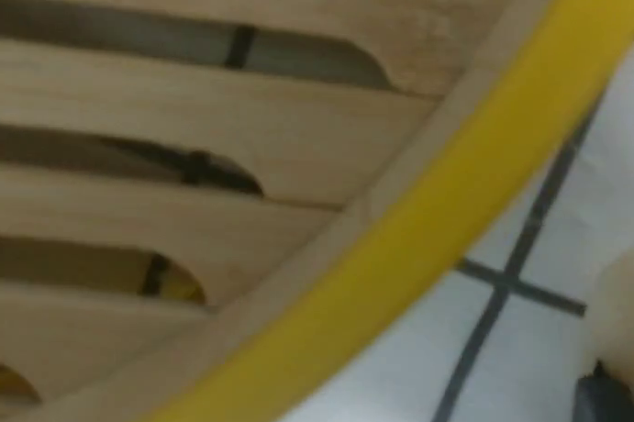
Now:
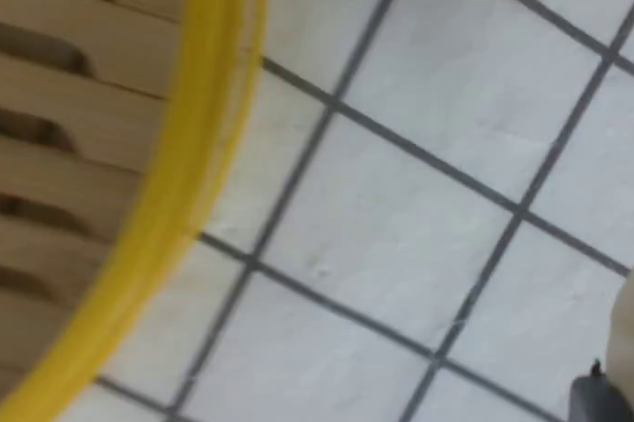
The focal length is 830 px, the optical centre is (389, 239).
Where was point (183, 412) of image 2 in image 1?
[520, 277]
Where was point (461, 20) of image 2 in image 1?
out of view
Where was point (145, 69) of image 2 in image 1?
out of view
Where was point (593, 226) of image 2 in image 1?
out of view
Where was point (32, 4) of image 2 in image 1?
out of view
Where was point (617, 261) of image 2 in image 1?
out of view
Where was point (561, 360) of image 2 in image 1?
out of view
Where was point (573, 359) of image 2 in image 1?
out of view
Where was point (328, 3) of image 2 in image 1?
out of view
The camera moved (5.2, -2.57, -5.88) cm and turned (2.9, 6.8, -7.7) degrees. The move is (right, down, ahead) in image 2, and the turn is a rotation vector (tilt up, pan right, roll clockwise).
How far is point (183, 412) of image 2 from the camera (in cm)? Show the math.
Match in image 1: (520, 277)
Lens distortion: small
Without the rotation = (520, 277) rotated by (-2.9, -6.8, 7.7) degrees = (412, 329)
Disparity in x = 412 - 183 = 229 px
Pixels from centre = 412 - 389 = 23 px
Depth = (focal length * move right - pixels from centre * move ahead) / disparity = (830 * 5.2 - 23 * (-5.88)) / 229 = (4316 - (-135.24)) / 229 = 4451.24 / 229 = 19.4 cm
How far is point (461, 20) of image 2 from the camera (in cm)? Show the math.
Match in image 1: out of view, so can't triangulate
Depth: about 18.2 cm
